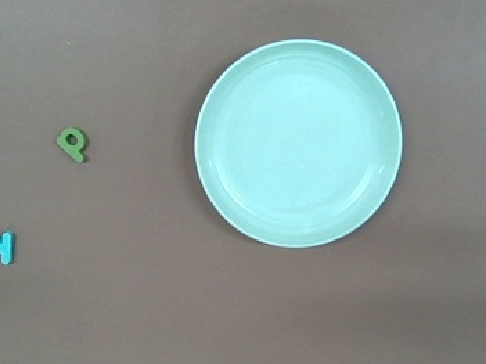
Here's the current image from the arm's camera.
Locate a green plate with one point.
Answer: (298, 143)
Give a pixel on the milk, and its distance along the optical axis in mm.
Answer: I can't see the milk here.
